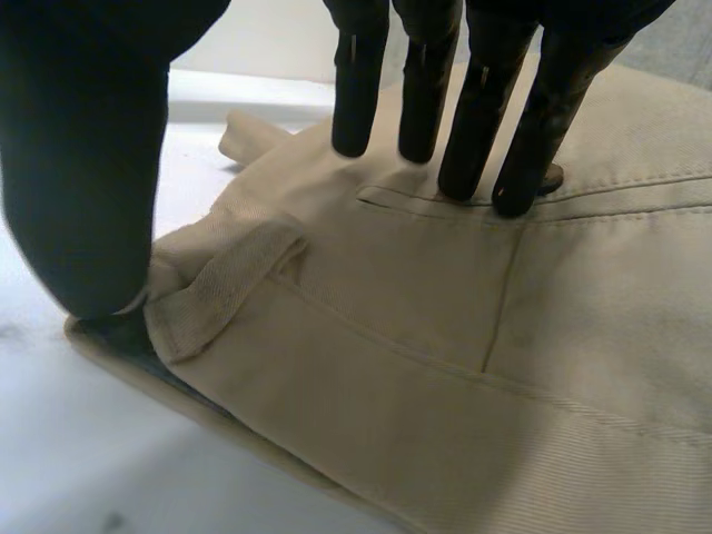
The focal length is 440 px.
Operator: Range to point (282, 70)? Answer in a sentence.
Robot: Point (282, 70) appears at a camera distance of 76.6 cm.
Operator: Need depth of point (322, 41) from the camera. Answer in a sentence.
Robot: The camera sees point (322, 41) at a depth of 79.0 cm.
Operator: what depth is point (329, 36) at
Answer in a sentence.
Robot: Point (329, 36) lies at roughly 79.5 cm from the camera.
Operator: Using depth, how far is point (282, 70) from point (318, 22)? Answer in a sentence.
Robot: Point (318, 22) lies at a distance from point (282, 70) of about 10.8 cm.
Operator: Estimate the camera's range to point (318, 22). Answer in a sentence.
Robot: Point (318, 22) is at a depth of 77.0 cm.
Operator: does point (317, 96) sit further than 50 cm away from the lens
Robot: Yes.
